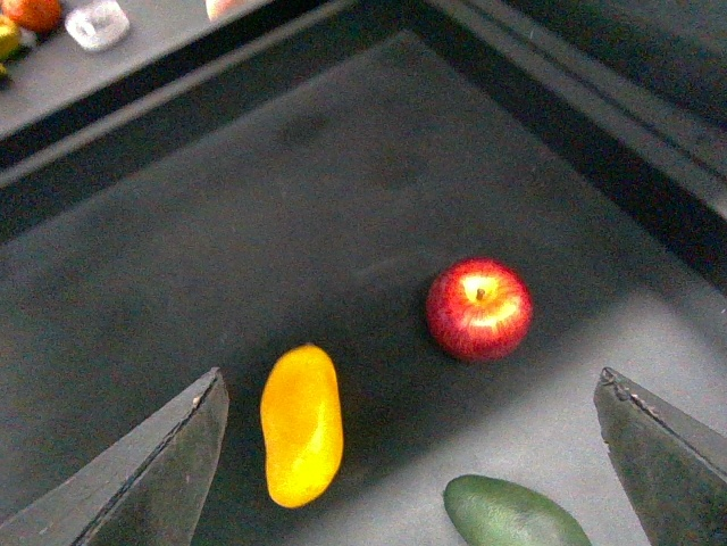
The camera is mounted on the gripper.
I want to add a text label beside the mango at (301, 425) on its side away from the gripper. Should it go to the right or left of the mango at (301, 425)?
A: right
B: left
B
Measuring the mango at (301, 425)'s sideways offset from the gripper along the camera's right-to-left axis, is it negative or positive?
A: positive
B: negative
A
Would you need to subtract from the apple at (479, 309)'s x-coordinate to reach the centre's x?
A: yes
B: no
A
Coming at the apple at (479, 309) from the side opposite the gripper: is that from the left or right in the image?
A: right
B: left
A
